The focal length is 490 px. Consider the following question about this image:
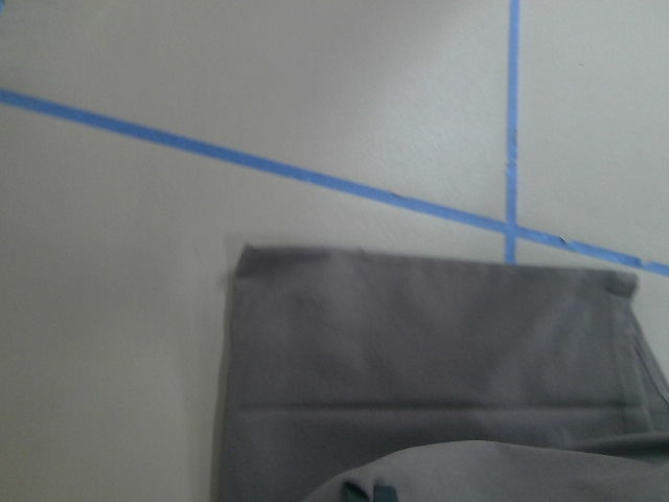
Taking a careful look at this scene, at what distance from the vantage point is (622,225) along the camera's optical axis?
422 millimetres

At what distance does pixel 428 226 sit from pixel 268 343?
150 mm

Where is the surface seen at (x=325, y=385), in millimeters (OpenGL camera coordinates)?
(-6, -86, -319)

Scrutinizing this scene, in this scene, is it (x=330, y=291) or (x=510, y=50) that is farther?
(x=510, y=50)

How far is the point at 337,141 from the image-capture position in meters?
0.371

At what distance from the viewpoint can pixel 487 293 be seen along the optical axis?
0.369 m

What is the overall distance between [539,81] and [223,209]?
0.312 meters

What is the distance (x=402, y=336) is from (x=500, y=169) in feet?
0.548

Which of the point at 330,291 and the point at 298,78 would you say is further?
the point at 298,78

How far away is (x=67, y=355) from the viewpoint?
0.287 m

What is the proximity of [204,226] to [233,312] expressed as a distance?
62 mm

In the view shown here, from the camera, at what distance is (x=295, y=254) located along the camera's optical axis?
0.338 metres

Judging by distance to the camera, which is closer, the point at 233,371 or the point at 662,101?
the point at 233,371

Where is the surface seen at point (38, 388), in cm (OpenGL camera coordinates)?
(-17.1, -7.7, -27.9)

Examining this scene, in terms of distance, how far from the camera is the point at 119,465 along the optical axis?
27.8 centimetres

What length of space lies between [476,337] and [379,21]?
0.272 meters

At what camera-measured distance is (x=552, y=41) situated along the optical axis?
46.0 cm

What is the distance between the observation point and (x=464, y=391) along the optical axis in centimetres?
34.3

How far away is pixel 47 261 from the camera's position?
298 millimetres

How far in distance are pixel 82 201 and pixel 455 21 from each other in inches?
13.54

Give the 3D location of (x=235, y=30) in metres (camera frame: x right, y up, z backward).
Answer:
(-0.076, 0.172, -0.374)

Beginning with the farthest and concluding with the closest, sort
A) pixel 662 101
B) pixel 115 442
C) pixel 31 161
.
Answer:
pixel 662 101 > pixel 31 161 > pixel 115 442

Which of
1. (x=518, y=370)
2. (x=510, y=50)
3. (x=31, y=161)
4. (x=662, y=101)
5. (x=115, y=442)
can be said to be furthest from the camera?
(x=662, y=101)
